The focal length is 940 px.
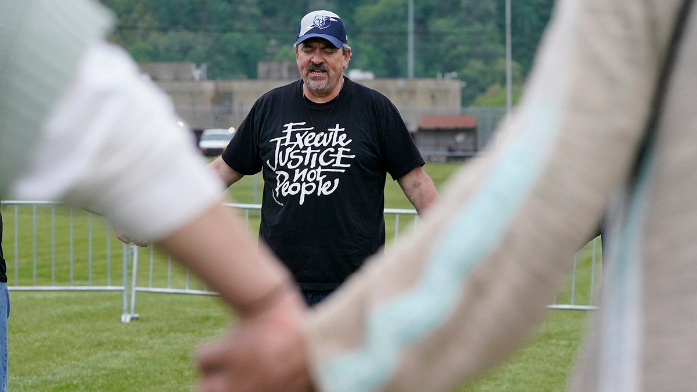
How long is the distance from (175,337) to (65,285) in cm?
364

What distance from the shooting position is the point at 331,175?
16.9 ft

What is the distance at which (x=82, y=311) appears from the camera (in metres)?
9.61

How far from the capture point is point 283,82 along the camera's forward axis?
73062 millimetres

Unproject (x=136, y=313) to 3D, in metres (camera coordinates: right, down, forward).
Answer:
(-2.14, 1.19, 9.46)

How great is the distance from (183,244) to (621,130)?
1.60 ft

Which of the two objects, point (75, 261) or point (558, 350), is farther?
point (75, 261)

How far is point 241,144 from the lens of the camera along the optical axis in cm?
543

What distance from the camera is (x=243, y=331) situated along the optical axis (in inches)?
42.3

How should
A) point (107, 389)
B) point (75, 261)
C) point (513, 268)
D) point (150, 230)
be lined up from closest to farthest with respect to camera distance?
point (513, 268) < point (150, 230) < point (107, 389) < point (75, 261)

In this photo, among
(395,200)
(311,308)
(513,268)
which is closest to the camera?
(513,268)

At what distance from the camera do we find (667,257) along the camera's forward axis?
3.07 feet

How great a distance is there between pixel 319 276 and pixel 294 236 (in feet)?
0.84

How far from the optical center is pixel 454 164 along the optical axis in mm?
47969

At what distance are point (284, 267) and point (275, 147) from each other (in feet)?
2.23

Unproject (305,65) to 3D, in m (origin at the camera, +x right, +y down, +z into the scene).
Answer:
(-0.25, -0.76, 5.45)

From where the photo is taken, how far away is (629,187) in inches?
38.5

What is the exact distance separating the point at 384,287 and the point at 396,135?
435 centimetres

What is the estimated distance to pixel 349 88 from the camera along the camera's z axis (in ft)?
17.6

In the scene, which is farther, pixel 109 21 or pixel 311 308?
pixel 311 308

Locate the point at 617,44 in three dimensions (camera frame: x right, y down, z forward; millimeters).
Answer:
(255, -143, 888)

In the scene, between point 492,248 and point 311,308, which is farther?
point 311,308

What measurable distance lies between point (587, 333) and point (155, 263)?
11891mm
